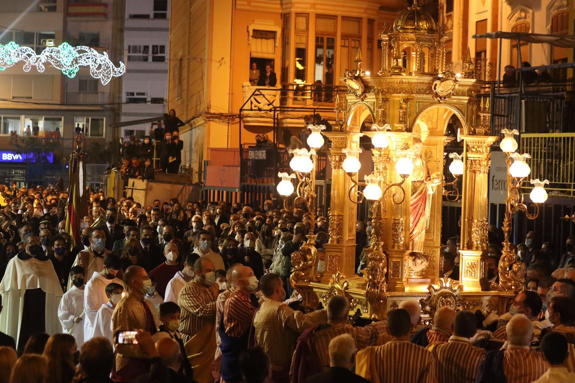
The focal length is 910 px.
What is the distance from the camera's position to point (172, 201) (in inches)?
997

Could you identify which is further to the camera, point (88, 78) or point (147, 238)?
point (88, 78)

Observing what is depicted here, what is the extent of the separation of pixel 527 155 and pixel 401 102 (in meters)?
1.64

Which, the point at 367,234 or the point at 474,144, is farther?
the point at 367,234

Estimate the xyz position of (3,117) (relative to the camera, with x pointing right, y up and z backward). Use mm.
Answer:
(-18834, 4906, -60656)

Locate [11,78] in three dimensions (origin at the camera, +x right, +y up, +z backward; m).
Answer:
(-18.20, 7.46, -60.28)

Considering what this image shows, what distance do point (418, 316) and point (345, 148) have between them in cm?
411

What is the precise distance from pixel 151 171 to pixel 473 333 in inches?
904

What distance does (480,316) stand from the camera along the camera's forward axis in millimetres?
10523

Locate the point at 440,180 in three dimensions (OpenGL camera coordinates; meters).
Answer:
(1.96, 0.14, -11.69)

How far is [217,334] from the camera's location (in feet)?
30.1

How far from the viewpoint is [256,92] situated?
31750mm

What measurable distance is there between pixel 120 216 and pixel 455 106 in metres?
12.5

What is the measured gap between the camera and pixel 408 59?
1109cm

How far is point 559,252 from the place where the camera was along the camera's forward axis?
17.2m

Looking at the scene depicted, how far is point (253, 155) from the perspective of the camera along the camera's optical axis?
2597 cm

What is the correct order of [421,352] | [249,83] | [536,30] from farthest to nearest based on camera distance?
[249,83]
[536,30]
[421,352]

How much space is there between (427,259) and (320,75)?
21.9 meters

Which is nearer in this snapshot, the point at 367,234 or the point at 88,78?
the point at 367,234

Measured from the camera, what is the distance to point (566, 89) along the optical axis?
74.3 feet

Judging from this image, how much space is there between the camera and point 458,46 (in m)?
29.1

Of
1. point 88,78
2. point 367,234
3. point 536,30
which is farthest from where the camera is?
point 88,78

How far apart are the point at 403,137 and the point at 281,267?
4.17 metres
